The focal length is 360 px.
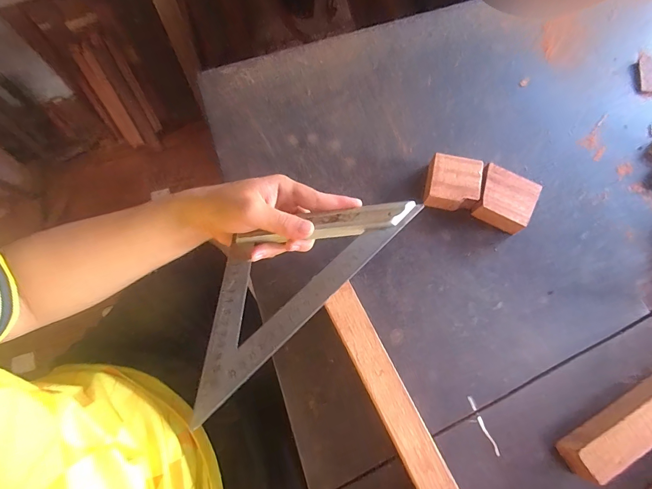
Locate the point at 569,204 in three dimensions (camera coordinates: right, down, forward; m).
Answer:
(0.284, -0.046, 0.414)

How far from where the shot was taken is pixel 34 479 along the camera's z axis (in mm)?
270

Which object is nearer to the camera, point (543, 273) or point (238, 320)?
point (238, 320)

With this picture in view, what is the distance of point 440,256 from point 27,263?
1.406 ft

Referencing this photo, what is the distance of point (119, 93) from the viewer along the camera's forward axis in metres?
1.210

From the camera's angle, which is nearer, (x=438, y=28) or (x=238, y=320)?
(x=238, y=320)

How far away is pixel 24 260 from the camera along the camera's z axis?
0.355 meters

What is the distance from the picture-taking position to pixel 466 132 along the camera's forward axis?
0.443 m

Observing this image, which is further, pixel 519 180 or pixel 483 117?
pixel 483 117

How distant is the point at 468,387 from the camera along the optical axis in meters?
0.360

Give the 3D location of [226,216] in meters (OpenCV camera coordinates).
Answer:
(-0.095, -0.027, 0.337)

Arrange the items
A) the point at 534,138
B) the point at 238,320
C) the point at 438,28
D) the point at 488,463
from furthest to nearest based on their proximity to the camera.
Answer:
the point at 438,28 > the point at 534,138 > the point at 488,463 > the point at 238,320

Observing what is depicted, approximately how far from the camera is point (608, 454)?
32.0 cm

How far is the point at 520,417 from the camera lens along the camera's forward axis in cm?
35.6

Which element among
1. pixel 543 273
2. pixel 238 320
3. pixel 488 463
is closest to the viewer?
pixel 238 320

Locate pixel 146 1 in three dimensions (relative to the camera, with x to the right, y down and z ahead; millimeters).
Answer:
(-576, -778, 1138)

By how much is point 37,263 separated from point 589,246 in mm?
591

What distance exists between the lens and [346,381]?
36.2cm

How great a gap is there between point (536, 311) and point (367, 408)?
0.681 ft

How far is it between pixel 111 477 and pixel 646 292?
57.4 centimetres

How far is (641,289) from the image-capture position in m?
0.390

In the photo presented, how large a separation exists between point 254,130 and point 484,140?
0.286 m

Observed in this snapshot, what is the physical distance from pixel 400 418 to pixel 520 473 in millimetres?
137
